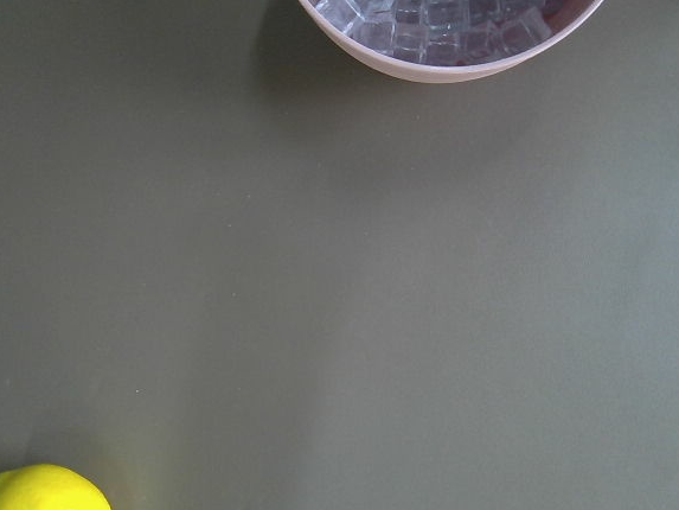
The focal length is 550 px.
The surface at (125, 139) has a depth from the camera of 39 cm.
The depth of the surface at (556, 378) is 38 cm.
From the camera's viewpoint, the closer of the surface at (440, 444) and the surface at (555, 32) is the surface at (555, 32).
